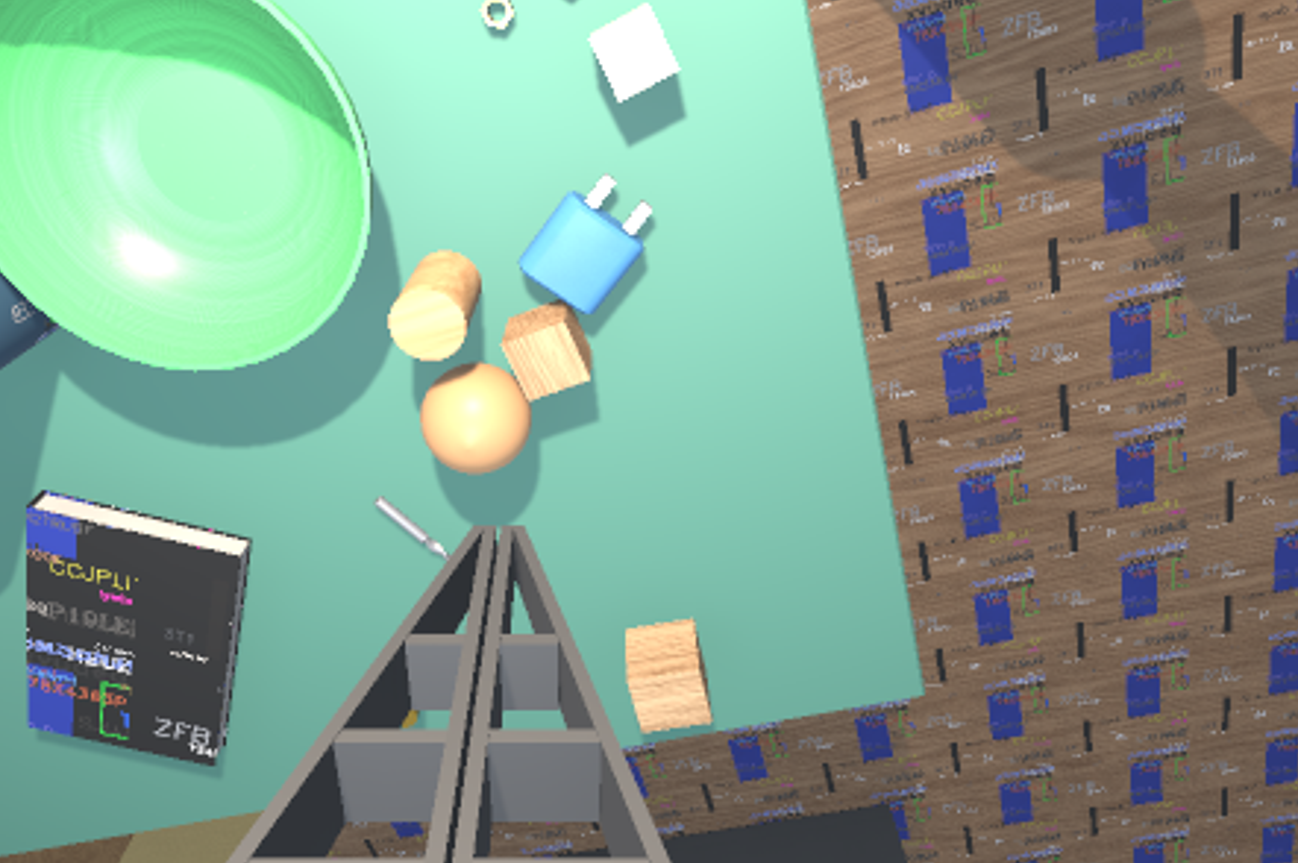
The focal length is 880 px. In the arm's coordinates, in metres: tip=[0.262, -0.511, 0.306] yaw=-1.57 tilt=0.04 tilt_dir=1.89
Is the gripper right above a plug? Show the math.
Plug: at (585, 248)
Spot straight below the gripper: (583, 105)
Error right in the image ≈ 0.001 m
Error up in the image ≈ -0.063 m
Image right, in the arm's axes = (cos(yaw), sin(yaw)) = (cos(-1.57), sin(-1.57)) = (0.001, -1.000)
Image up, in the arm's axes = (-sin(yaw), cos(yaw)) = (1.000, 0.001)
Move = error right · image right + error up · image up = 0.001 · (0.001, -1.000) + (-0.063) · (1.000, 0.001) = (-0.063, -0.001) m
Goal = tip + move = (0.262, -0.511) + (-0.063, -0.001) = (0.199, -0.512) m
Length of the move = √((-0.063)² + (-0.001)²) = 0.063 m
Lined up (within 0.02 m)? 0.063 ≥ 0.02, so no
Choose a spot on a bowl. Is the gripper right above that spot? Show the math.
Bowl: at (157, 154)
Spot straight below the gripper: (583, 105)
Error right in the image ≈ -0.206 m
Error up in the image ≈ -0.023 m
Image right, in the arm's axes = (cos(yaw), sin(yaw)) = (cos(-1.57), sin(-1.57)) = (0.001, -1.000)
Image up, in the arm's axes = (-sin(yaw), cos(yaw)) = (1.000, 0.001)
Move = error right · image right + error up · image up = -0.206 · (0.001, -1.000) + (-0.023) · (1.000, 0.001) = (-0.023, 0.206) m
Goal = tip + move = (0.262, -0.511) + (-0.023, 0.206) = (0.239, -0.305) m
Length of the move = √((-0.023)² + 0.206²) = 0.207 m
Lined up (within 0.02 m)? 0.207 ≥ 0.02, so no
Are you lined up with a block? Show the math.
Block: at (547, 350)
Spot straight below the gripper: (583, 105)
Error right in the image ≈ -0.017 m
Error up in the image ≈ -0.111 m
Image right, in the arm's axes = (cos(yaw), sin(yaw)) = (cos(-1.57), sin(-1.57)) = (0.001, -1.000)
Image up, in the arm's axes = (-sin(yaw), cos(yaw)) = (1.000, 0.001)
Move = error right · image right + error up · image up = -0.017 · (0.001, -1.000) + (-0.111) · (1.000, 0.001) = (-0.111, 0.017) m
Goal = tip + move = (0.262, -0.511) + (-0.111, 0.017) = (0.151, -0.494) m
Length of the move = √((-0.111)² + 0.017²) = 0.112 m
Lined up (within 0.02 m)? 0.112 ≥ 0.02, so no
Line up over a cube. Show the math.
Cube: at (632, 51)
Spot straight below the gripper: (583, 105)
Error right in the image ≈ 0.021 m
Error up in the image ≈ 0.027 m
Image right, in the arm's axes = (cos(yaw), sin(yaw)) = (cos(-1.57), sin(-1.57)) = (0.001, -1.000)
Image up, in the arm's axes = (-sin(yaw), cos(yaw)) = (1.000, 0.001)
Move = error right · image right + error up · image up = 0.021 · (0.001, -1.000) + 0.027 · (1.000, 0.001) = (0.027, -0.021) m
Goal = tip + move = (0.262, -0.511) + (0.027, -0.021) = (0.289, -0.532) m
Length of the move = √(0.027² + (-0.021)²) = 0.034 m
Already lined up (within 0.02 m)? 0.034 ≥ 0.02, so no
